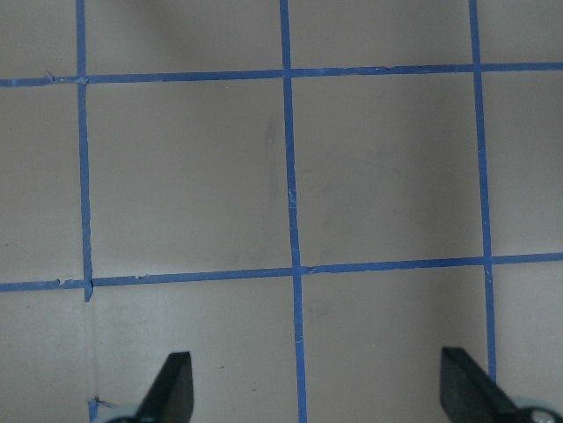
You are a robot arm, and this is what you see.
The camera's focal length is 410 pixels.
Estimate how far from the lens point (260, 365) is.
49.3 centimetres
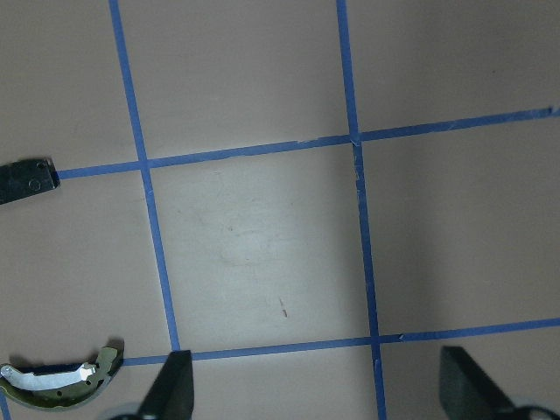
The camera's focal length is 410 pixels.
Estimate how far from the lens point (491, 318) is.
47.3 centimetres
